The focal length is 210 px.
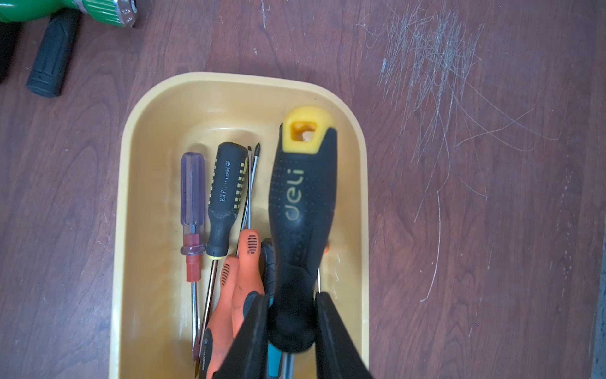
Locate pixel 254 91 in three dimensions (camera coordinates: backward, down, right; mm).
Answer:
(-153, -64, -28)

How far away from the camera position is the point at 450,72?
0.255m

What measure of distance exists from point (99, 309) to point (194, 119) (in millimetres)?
171

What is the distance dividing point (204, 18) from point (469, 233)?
36.1 cm

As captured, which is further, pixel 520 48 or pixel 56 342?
pixel 520 48

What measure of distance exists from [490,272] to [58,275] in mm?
439

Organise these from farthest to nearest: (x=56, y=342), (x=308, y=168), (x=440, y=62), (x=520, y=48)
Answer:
1. (x=520, y=48)
2. (x=440, y=62)
3. (x=56, y=342)
4. (x=308, y=168)

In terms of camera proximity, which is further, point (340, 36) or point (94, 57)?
point (340, 36)

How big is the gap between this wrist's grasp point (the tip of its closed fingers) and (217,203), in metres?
0.105

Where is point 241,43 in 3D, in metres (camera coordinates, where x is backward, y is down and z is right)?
(-0.211, -0.133, -0.051)

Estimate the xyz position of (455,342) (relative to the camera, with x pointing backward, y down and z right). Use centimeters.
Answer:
(-24.1, 16.5, 18.5)

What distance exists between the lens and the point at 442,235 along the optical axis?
243 mm

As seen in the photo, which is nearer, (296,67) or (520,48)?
(296,67)

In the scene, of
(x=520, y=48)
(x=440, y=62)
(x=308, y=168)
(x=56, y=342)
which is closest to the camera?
(x=308, y=168)

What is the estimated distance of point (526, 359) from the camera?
259 millimetres

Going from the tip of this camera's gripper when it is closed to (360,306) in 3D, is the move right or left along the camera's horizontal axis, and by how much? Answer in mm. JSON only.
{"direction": "right", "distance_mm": 48}

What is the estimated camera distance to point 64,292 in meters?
0.177

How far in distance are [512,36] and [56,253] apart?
547mm

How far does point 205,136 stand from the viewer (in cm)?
19.3

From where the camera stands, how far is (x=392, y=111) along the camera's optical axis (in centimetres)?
23.8

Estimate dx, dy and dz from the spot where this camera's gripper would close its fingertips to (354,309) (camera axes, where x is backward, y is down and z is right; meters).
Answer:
(-0.065, 0.036, 0.046)

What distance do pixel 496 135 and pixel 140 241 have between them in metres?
0.386

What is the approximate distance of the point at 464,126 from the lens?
0.255m

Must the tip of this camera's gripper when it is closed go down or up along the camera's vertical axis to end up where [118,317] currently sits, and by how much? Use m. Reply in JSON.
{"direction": "down", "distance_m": 0.022}

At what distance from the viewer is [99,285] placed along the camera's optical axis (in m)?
0.181

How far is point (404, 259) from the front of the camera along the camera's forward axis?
0.232 metres

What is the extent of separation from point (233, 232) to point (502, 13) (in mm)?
419
